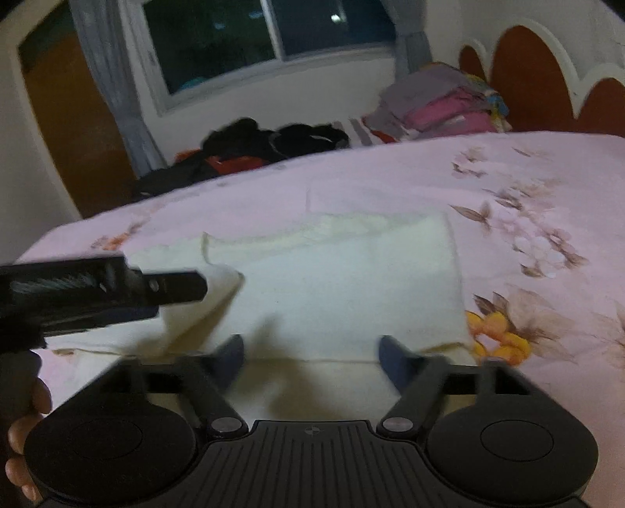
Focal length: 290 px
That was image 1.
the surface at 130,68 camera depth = 131.7 cm.
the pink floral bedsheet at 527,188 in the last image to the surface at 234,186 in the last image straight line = 44.1 cm.
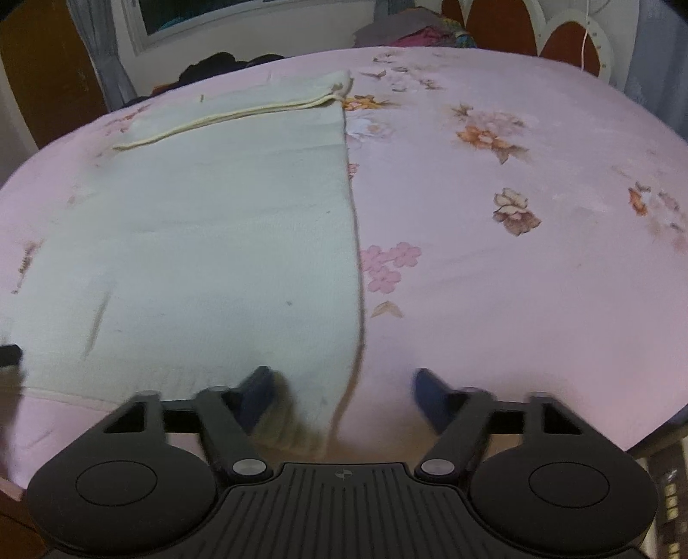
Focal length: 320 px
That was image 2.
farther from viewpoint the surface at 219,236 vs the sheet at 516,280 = The surface at 219,236.
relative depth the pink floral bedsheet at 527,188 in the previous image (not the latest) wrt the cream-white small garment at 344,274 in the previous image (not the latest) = 4.5 cm.
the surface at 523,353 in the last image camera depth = 15.9 cm.
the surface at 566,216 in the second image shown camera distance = 22.3 cm.
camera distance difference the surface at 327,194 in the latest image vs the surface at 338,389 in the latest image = 9.4 cm.
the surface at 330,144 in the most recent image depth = 30.3 cm.
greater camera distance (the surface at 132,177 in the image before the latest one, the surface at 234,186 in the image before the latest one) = The surface at 132,177 in the image before the latest one.
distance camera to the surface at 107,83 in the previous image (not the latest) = 125.2 cm.
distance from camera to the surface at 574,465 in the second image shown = 4.8 cm.
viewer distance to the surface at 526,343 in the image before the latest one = 16.7 cm.
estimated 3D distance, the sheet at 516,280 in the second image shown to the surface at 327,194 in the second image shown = 15.7 cm.
